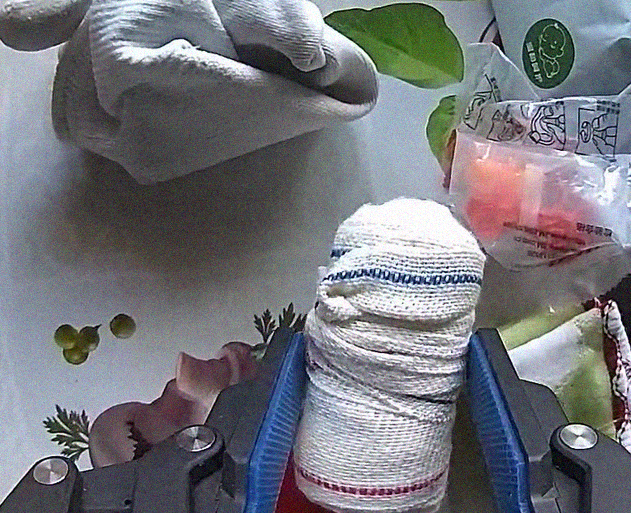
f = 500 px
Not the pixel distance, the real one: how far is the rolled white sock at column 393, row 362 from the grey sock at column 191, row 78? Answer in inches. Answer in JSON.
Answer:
{"answer_in": 3}
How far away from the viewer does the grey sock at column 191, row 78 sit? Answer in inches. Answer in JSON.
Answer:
{"answer_in": 4}
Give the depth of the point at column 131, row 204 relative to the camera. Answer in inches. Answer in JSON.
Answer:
{"answer_in": 6}
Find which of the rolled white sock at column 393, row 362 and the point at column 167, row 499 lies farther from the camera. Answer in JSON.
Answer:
{"answer": "rolled white sock at column 393, row 362"}
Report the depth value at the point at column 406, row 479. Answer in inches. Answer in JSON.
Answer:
{"answer_in": 4}
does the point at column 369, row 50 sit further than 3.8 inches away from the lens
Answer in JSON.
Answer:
{"answer": true}
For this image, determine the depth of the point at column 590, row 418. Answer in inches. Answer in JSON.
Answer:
{"answer_in": 5}
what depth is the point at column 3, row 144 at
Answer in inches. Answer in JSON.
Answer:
{"answer_in": 5}
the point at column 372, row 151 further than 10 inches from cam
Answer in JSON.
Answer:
{"answer": false}
